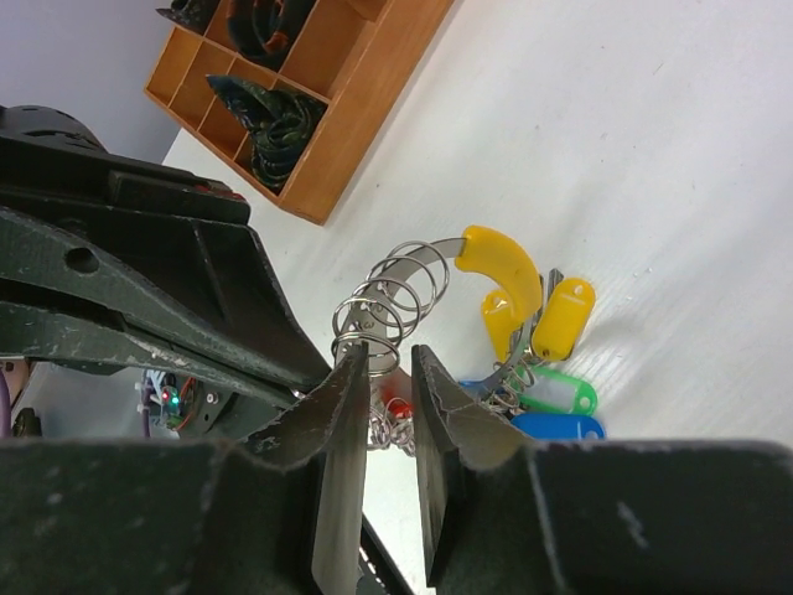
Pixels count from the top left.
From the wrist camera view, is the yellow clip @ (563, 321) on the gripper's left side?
nope

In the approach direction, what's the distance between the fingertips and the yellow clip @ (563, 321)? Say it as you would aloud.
seven centimetres

